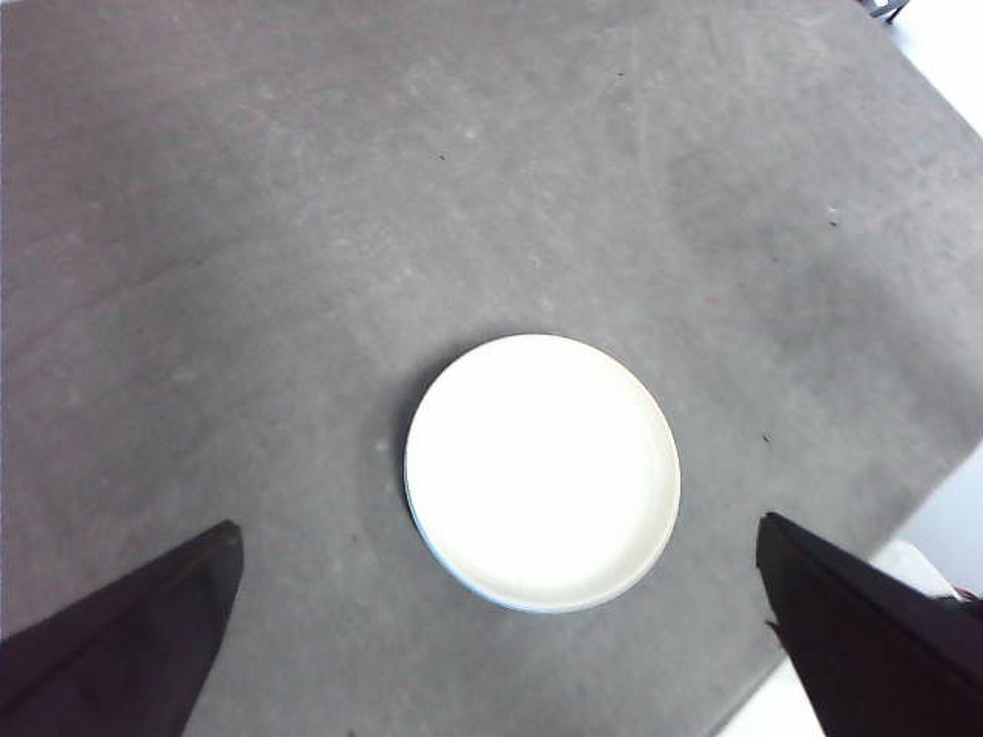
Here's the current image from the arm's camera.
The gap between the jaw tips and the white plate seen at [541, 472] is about 40.0 cm.
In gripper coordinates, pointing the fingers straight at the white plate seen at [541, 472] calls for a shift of 2.7 cm right and 18.3 cm down.
